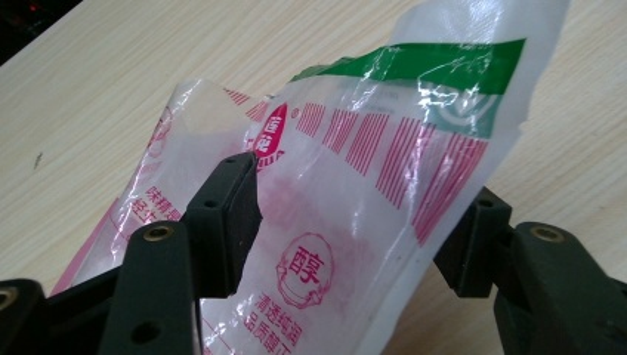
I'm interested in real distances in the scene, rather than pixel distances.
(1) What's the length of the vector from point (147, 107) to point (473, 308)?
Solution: 22.9 centimeters
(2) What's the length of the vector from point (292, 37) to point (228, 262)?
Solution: 16.5 centimeters
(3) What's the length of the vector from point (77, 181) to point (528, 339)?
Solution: 25.9 centimeters
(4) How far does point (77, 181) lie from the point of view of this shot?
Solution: 21.9 centimeters
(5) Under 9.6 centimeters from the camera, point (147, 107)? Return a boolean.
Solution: false
